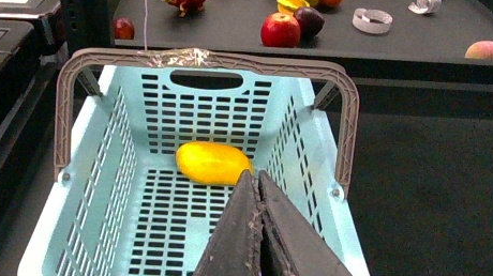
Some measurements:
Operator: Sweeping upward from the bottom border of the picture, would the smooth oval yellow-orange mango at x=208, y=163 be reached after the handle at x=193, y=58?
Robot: No
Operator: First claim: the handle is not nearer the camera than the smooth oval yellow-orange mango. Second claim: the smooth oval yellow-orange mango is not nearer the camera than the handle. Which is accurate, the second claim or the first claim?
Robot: The second claim
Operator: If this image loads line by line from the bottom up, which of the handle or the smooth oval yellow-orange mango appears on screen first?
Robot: The smooth oval yellow-orange mango
